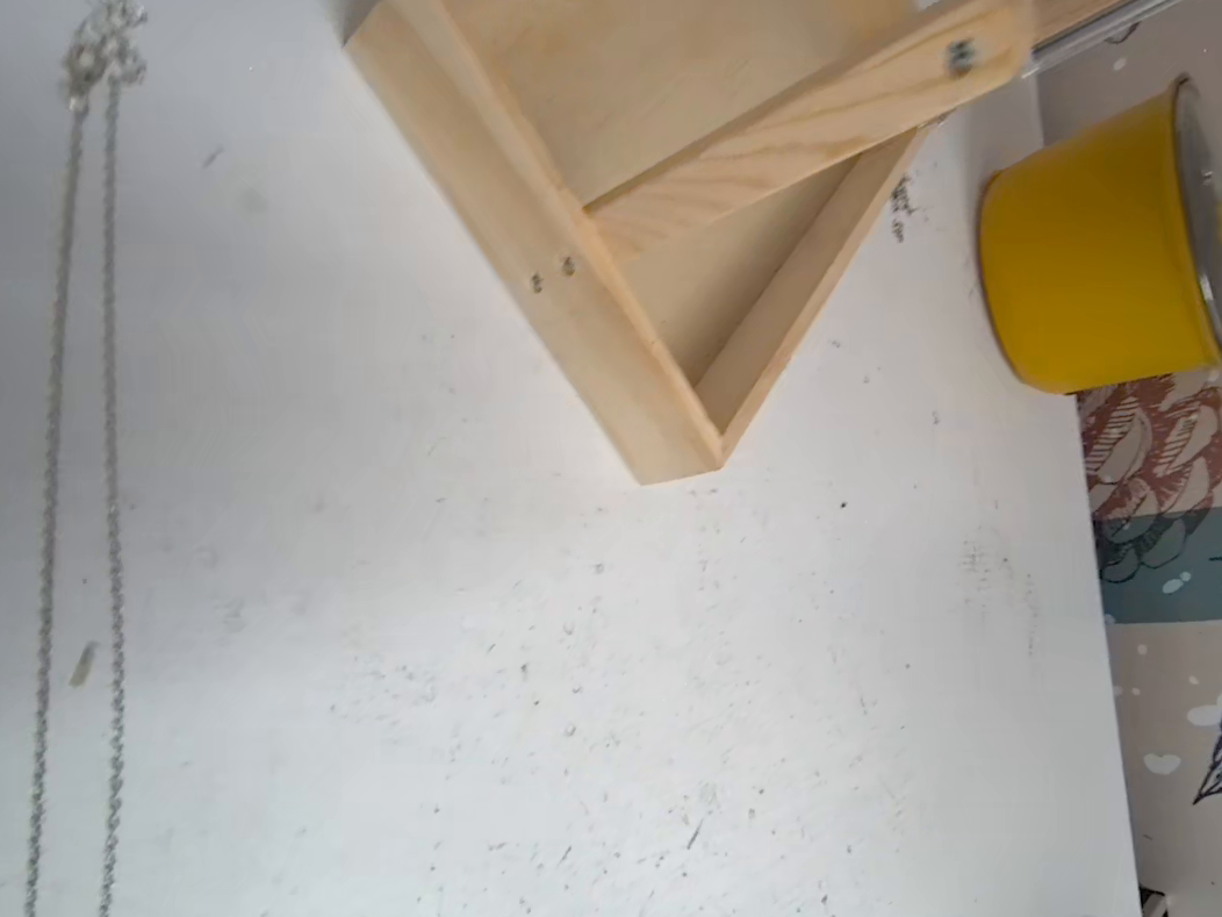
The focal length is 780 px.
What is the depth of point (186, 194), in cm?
18.1
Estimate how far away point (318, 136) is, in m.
0.21
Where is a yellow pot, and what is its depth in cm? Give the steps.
Location: (1122, 229)
Endpoints: (1074, 138), (1195, 367)
Size in the image = sqrt((1195 - 1074)^2 + (367 - 138)^2) = 259 px
Physical size ≈ 15.3 cm
Depth = focal length * physical size / size in the image = 780 * 15.3 / 259 = 46.1 cm
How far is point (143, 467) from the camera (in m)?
0.17
